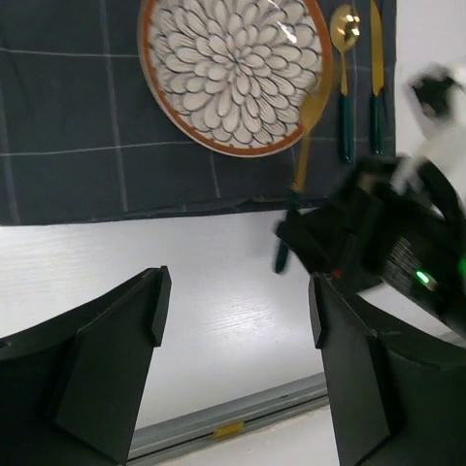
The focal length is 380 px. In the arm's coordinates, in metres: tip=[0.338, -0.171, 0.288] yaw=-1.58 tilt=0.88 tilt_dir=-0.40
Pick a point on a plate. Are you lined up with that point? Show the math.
Plate: at (231, 65)
Going straight down, the gripper lands at: (138, 230)
Offset right in the image: about 0.095 m
Offset up in the image: about 0.175 m
Image right, in the arm's axes = (cos(yaw), sin(yaw)) = (cos(-1.58), sin(-1.58)) = (-0.009, -1.000)
Image up, in the arm's axes = (-sin(yaw), cos(yaw)) = (1.000, -0.009)
Move = offset right * image right + offset up * image up = 0.095 * (-0.009, -1.000) + 0.175 * (1.000, -0.009) = (0.174, -0.097) m
Goal = tip + move = (0.338, -0.171) + (0.174, -0.097) = (0.512, -0.268) m
Length of the move = sqrt(0.174^2 + (-0.097)^2) = 0.199 m
Lined up (within 0.02 m)? 0.199 >= 0.02, so no
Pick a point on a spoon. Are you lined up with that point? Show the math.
Spoon: at (346, 19)
Going straight down, the gripper lands at: (138, 230)
Offset right in the image: about 0.242 m
Offset up in the image: about 0.249 m
Image right, in the arm's axes = (cos(yaw), sin(yaw)) = (cos(-1.58), sin(-1.58)) = (-0.009, -1.000)
Image up, in the arm's axes = (-sin(yaw), cos(yaw)) = (1.000, -0.009)
Move = offset right * image right + offset up * image up = 0.242 * (-0.009, -1.000) + 0.249 * (1.000, -0.009) = (0.247, -0.244) m
Goal = tip + move = (0.338, -0.171) + (0.247, -0.244) = (0.585, -0.415) m
Length of the move = sqrt(0.247^2 + (-0.244)^2) = 0.347 m
Lined up (within 0.02 m)? 0.347 >= 0.02, so no
